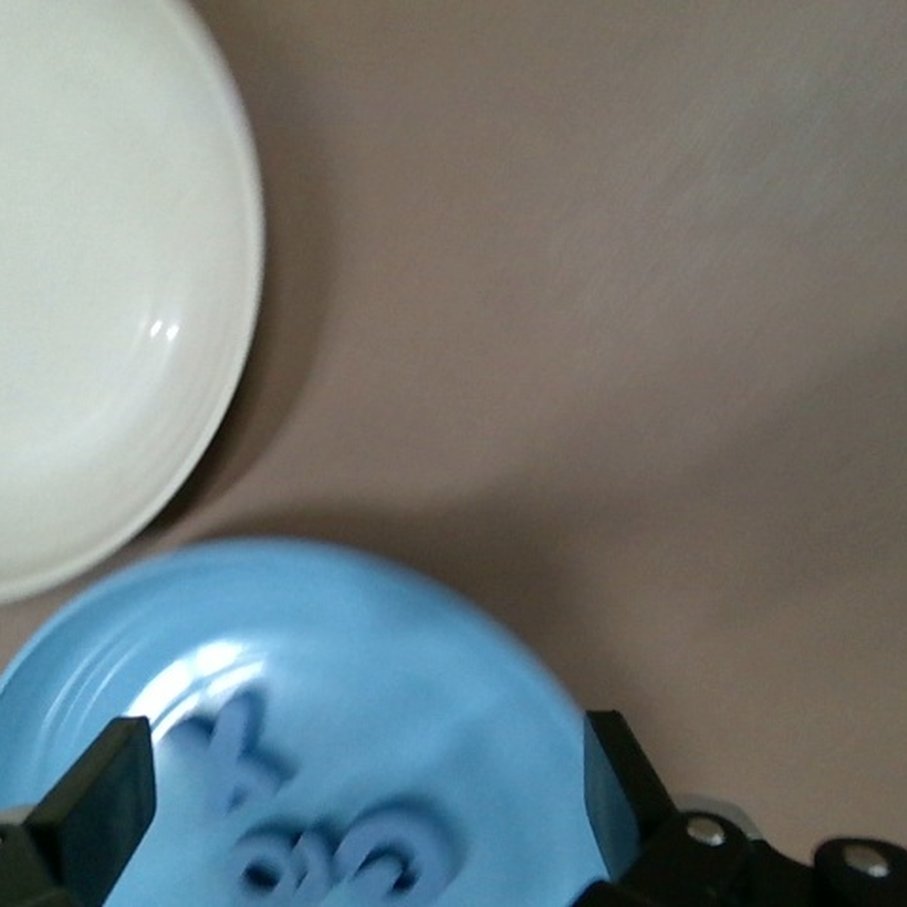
Distance from the claw tips to the blue plate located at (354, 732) is estimated at 5.7 centimeters.
